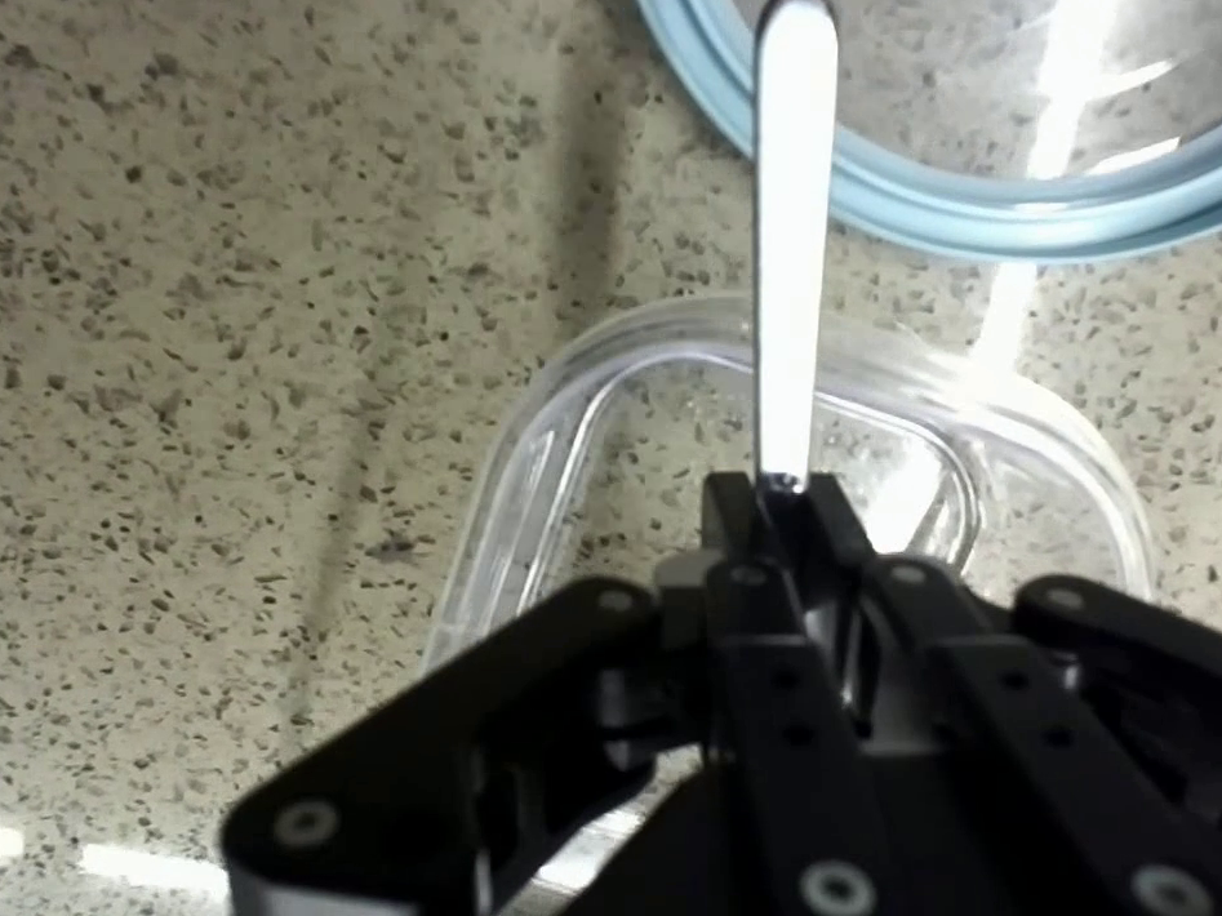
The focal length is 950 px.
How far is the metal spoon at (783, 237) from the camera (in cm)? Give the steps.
Real span ≈ 1.1 cm
Edge pixels: (753, 237), (825, 238)
Apparent span = √((825 - 753)² + (238 - 237)²) = 72 px
Depth = focal length · real span / apparent span = 950 · 1.1 / 72 = 14.5 cm
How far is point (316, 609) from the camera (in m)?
0.248
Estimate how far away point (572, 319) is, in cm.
22.6
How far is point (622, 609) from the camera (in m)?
0.124
